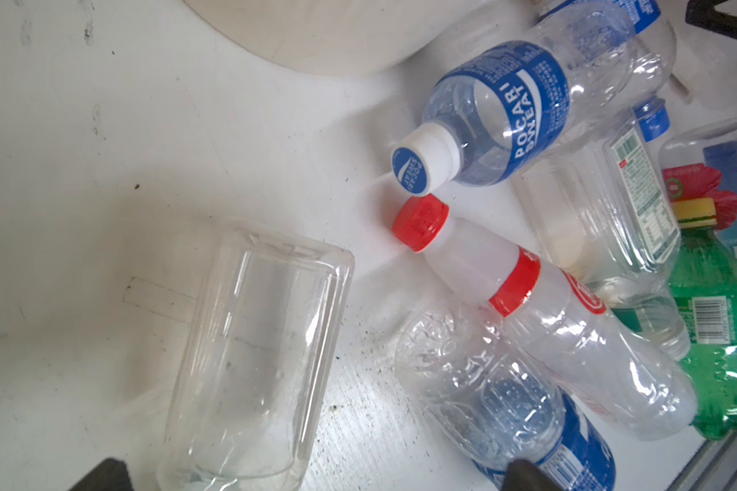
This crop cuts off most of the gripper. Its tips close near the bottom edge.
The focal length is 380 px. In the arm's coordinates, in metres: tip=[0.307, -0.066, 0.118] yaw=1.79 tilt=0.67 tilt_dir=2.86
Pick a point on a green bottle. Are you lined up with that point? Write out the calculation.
Green bottle: at (711, 283)
Going straight down, the gripper lands at: (265, 418)
Offset right in the picture ≈ 0.314 m
Offset up in the picture ≈ 0.055 m
Picture right, in the arm's axes = (cos(yaw), sin(yaw)) = (cos(1.79), sin(1.79)) = (-0.217, 0.976)
Picture up, in the arm's axes = (-sin(yaw), cos(yaw)) = (-0.976, -0.217)
Move = offset right · picture right + offset up · picture up = 0.314 · (-0.217, 0.976) + 0.055 · (-0.976, -0.217) = (-0.122, 0.295) m
Goal = tip + move = (0.307, -0.066) + (-0.122, 0.295) = (0.185, 0.229) m
Length of the move = √((-0.122)² + 0.295²) = 0.319 m
Lined up (within 0.02 m)? 0.319 ≥ 0.02, so no
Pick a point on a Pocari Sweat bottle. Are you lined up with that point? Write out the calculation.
Pocari Sweat bottle: at (502, 105)
Going straight down, the gripper lands at: (265, 418)
Offset right in the picture ≈ 0.109 m
Offset up in the picture ≈ 0.129 m
Picture right, in the arm's axes = (cos(yaw), sin(yaw)) = (cos(1.79), sin(1.79)) = (-0.217, 0.976)
Picture up, in the arm's axes = (-sin(yaw), cos(yaw)) = (-0.976, -0.217)
Move = offset right · picture right + offset up · picture up = 0.109 · (-0.217, 0.976) + 0.129 · (-0.976, -0.217) = (-0.150, 0.078) m
Goal = tip + move = (0.307, -0.066) + (-0.150, 0.078) = (0.157, 0.012) m
Length of the move = √((-0.150)² + 0.078²) = 0.169 m
Lined up (within 0.02 m)? 0.169 ≥ 0.02, so no
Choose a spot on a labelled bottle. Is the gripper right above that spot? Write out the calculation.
Labelled bottle: at (609, 366)
Going straight down, the gripper lands at: (265, 418)
Offset right in the picture ≈ 0.193 m
Offset up in the picture ≈ 0.009 m
Picture right, in the arm's axes = (cos(yaw), sin(yaw)) = (cos(1.79), sin(1.79)) = (-0.217, 0.976)
Picture up, in the arm's axes = (-sin(yaw), cos(yaw)) = (-0.976, -0.217)
Move = offset right · picture right + offset up · picture up = 0.193 · (-0.217, 0.976) + 0.009 · (-0.976, -0.217) = (-0.051, 0.186) m
Goal = tip + move = (0.307, -0.066) + (-0.051, 0.186) = (0.256, 0.120) m
Length of the move = √((-0.051)² + 0.186²) = 0.193 m
Lined up (within 0.02 m)? 0.193 ≥ 0.02, so no
